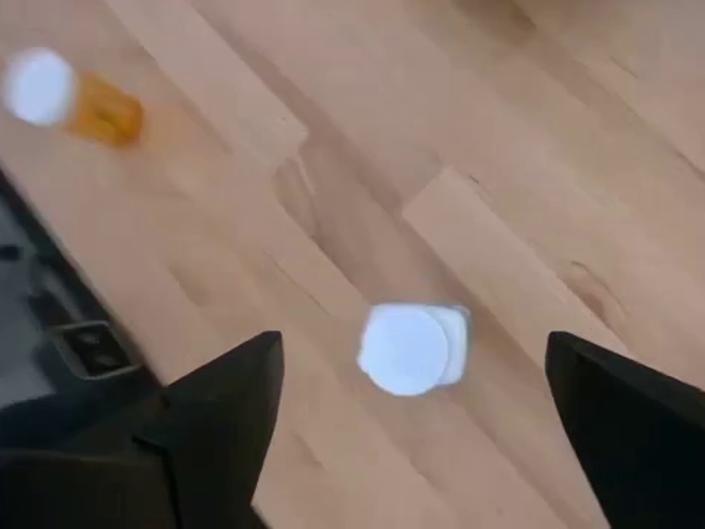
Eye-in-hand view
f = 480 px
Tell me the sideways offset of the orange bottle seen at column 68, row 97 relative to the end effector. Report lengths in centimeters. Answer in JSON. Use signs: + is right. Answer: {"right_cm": -19.4}
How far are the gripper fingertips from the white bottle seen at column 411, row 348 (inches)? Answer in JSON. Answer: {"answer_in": 3.8}
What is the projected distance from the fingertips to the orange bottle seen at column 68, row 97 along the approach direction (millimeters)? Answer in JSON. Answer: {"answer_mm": 205}
